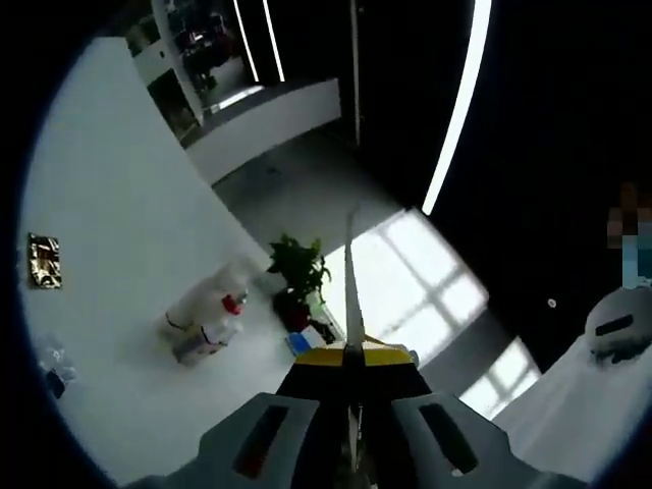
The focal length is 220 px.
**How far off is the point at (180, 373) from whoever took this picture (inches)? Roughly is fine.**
About 8in from the camera.

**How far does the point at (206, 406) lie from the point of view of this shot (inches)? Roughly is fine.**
Around 8in.

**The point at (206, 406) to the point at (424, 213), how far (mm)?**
Just about 3011mm.

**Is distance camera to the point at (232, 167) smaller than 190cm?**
no

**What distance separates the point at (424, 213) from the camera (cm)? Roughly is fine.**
Depth: 282cm.

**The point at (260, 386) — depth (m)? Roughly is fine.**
0.40m from the camera.

